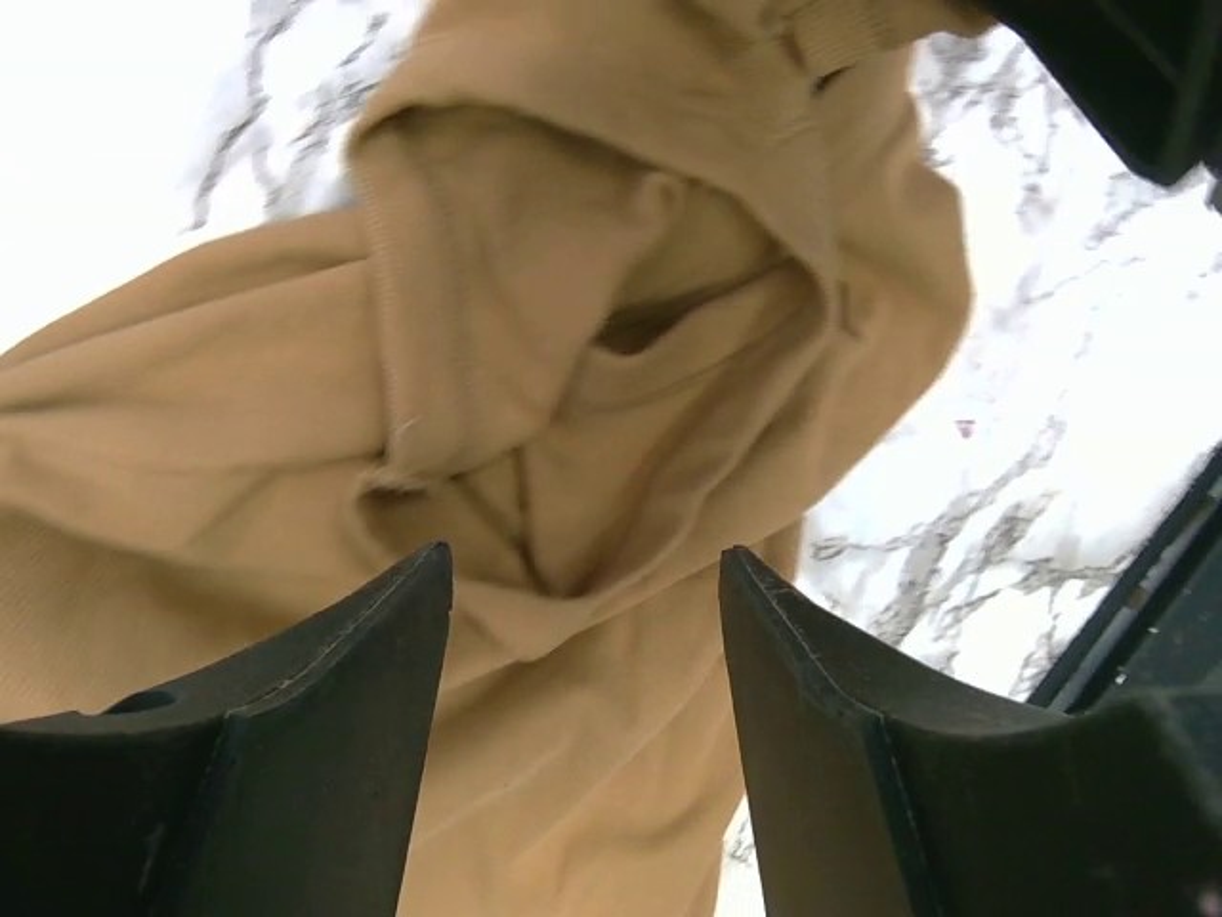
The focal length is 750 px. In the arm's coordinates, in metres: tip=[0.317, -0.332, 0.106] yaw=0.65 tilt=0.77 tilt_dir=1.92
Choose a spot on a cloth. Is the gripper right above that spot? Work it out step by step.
Cloth: pixel (638, 281)
Where the gripper would land: (531, 504)
Error right in the picture ≈ 0.030 m
Error up in the picture ≈ 0.060 m
Picture right, in the arm's axes = (cos(yaw), sin(yaw)) = (cos(0.65), sin(0.65)) = (0.796, 0.605)
Picture up, in the arm's axes = (-sin(yaw), cos(yaw)) = (-0.605, 0.796)
Move = error right * picture right + error up * picture up = 0.030 * (0.796, 0.605) + 0.060 * (-0.605, 0.796) = (-0.012, 0.066) m
Target = tip + move = (0.317, -0.332) + (-0.012, 0.066) = (0.305, -0.266) m
Length of the move = sqrt((-0.012)^2 + 0.066^2) = 0.067 m
Lined up (within 0.02 m)? 0.067 >= 0.02, so no
